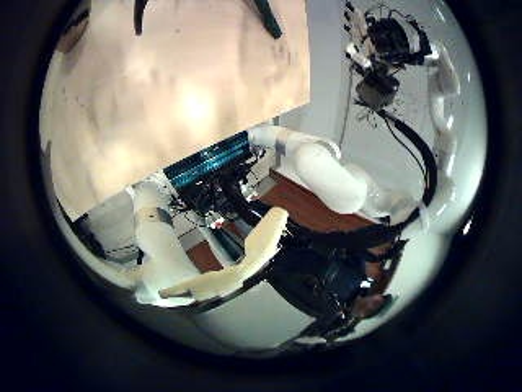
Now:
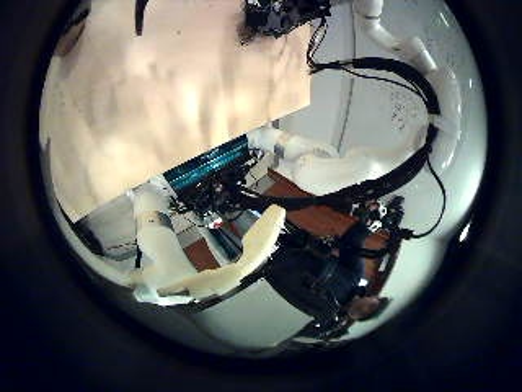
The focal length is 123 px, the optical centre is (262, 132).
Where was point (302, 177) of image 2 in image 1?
[304, 175]
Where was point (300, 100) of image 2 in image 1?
[300, 98]
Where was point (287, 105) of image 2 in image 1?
[287, 103]
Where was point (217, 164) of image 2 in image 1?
[217, 162]
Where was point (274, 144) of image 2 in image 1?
[275, 141]
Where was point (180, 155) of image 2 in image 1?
[180, 153]
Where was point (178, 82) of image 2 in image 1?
[178, 80]
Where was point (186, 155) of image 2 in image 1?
[187, 152]
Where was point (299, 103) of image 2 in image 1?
[299, 101]
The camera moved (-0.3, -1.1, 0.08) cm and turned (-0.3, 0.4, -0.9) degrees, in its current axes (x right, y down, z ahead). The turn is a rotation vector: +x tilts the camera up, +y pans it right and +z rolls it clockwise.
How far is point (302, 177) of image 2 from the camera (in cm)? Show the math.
Same point in image 1: (304, 175)
Lens distortion: small
Without the rotation = (304, 175) rotated by (0.3, -0.4, 0.9) degrees = (302, 175)
Shift in y = 175 - 177 = -2 px, too small to triangulate
Depth ~ 27.6 cm
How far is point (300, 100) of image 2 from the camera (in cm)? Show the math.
Same point in image 1: (300, 98)
Lens distortion: small
Without the rotation = (300, 98) rotated by (0.3, -0.4, 0.9) degrees = (300, 98)
Shift in y = 98 - 100 = -2 px, too small to triangulate
Depth ~ 61.3 cm
